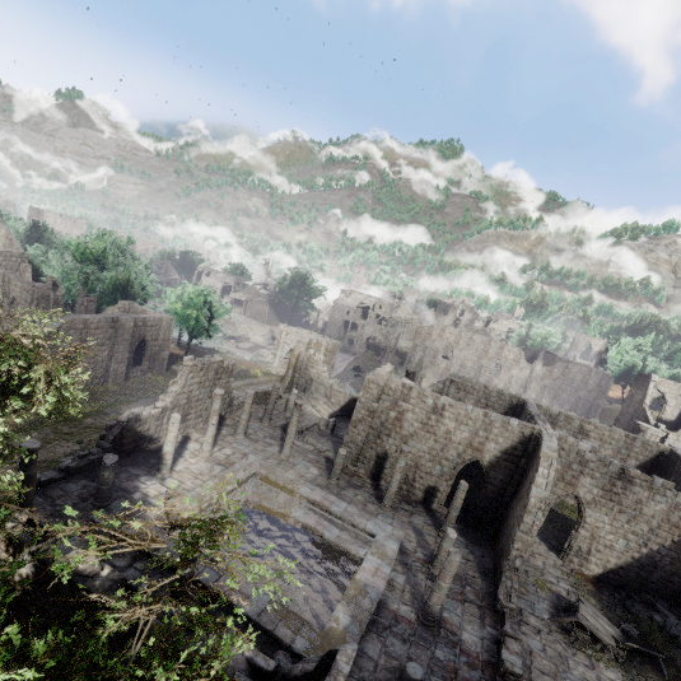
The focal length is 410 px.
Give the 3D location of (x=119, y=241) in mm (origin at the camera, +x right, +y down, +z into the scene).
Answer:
(-29783, -13113, 54294)

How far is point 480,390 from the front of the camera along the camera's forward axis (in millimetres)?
33172

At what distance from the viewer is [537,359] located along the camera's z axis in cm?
6933

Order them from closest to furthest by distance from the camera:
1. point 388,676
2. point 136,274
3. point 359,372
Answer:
point 388,676 → point 136,274 → point 359,372

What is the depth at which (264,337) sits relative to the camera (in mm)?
78756

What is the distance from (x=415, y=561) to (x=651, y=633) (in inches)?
431

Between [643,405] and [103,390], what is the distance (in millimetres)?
47533

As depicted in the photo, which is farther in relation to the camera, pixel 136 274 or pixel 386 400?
pixel 136 274

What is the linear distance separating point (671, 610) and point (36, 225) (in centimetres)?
8460

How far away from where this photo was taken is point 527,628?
674 inches

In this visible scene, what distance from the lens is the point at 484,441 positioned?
78.8ft

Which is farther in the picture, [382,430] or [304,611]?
[382,430]

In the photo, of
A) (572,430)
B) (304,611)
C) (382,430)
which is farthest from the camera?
(572,430)

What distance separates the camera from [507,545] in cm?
1974

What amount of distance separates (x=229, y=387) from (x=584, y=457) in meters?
22.1

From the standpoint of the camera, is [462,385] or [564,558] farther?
[462,385]

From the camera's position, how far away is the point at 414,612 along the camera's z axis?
15.9m

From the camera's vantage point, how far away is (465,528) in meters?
23.7

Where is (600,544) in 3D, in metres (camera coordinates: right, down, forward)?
(14.15, 11.22, 22.25)

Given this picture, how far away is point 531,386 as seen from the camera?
67.0m

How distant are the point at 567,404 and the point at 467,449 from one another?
49380mm

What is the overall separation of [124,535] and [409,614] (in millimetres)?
14895

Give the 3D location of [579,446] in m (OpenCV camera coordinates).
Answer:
(12.90, 5.81, 22.31)
